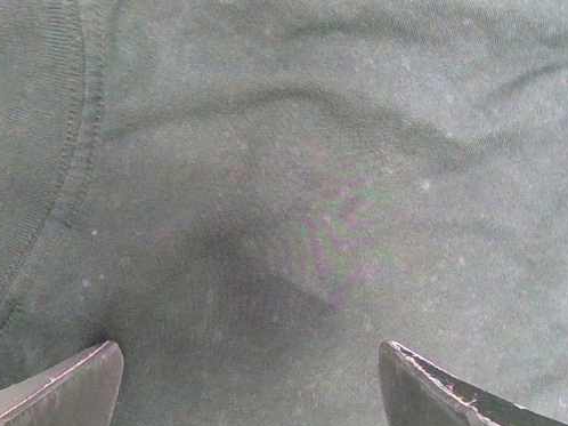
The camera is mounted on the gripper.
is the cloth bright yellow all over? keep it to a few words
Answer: no, it's dark grey-green
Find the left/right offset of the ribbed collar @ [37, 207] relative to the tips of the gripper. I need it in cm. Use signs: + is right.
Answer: -6.3
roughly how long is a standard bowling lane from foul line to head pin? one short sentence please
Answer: it's about 18 metres, or 60 feet.
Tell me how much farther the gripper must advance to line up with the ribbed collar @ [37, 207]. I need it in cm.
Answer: 2.5
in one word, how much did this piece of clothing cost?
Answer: unknown
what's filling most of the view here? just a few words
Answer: wrinkled dark greyish fabric
